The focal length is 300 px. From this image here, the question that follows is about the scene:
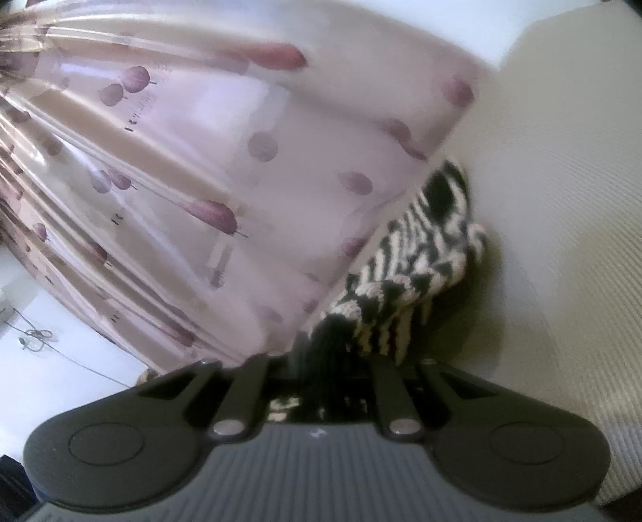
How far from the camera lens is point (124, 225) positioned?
0.839m

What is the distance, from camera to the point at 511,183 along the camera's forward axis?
0.225 metres

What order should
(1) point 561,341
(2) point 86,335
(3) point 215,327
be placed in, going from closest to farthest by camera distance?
1. (1) point 561,341
2. (3) point 215,327
3. (2) point 86,335

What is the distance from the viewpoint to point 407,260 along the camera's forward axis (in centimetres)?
31.5

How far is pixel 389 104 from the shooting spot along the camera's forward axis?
497 mm

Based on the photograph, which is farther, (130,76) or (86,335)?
(86,335)

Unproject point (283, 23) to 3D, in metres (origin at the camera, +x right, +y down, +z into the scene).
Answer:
(-0.061, -0.476, 0.449)

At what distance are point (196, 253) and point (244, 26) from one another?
623 mm

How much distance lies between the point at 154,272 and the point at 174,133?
1.494ft

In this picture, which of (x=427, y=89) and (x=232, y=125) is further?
(x=232, y=125)

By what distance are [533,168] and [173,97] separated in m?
0.725

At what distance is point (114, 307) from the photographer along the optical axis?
1.116m

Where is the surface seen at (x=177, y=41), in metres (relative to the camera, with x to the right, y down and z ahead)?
(-0.309, -0.498, 0.477)

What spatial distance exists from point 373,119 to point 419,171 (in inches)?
5.79

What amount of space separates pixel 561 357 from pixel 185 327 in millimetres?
1016

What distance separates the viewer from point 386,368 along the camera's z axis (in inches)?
3.25

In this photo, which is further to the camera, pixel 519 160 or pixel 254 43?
pixel 254 43

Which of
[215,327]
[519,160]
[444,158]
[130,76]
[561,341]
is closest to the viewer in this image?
[561,341]

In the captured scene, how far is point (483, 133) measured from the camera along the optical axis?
13.45 inches

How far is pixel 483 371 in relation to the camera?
0.486ft

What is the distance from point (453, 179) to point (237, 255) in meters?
0.615

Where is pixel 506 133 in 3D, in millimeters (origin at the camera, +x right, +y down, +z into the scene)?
(225, -153, 273)

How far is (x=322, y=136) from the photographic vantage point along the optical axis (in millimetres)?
589
